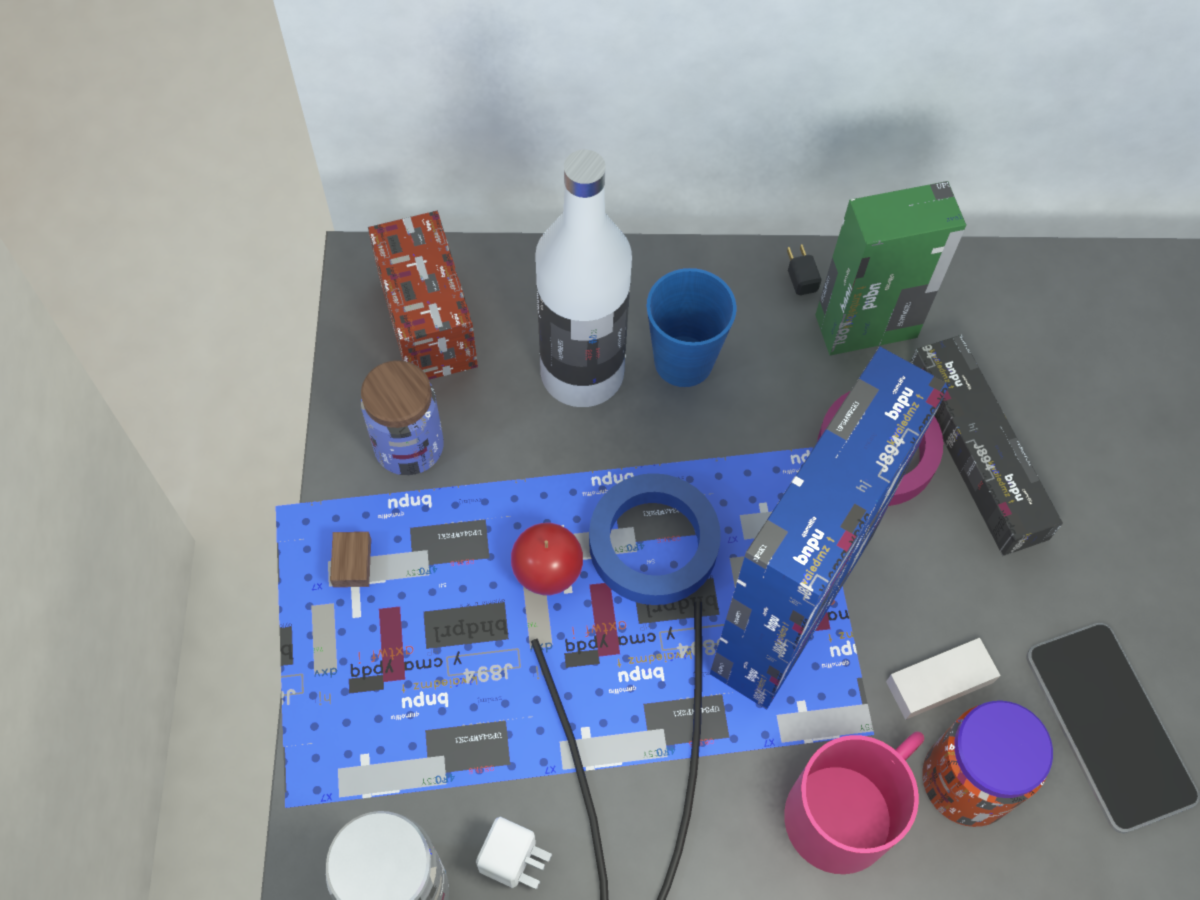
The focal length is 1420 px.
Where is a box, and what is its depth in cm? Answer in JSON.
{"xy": [424, 294], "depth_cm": 122.3}
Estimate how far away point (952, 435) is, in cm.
123.6
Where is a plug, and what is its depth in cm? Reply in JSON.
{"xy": [804, 273], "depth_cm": 130.6}
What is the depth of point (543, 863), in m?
1.096
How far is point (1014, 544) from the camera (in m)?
1.191
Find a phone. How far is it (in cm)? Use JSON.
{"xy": [1112, 728], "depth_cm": 114.1}
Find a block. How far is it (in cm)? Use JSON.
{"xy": [350, 559], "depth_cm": 118.1}
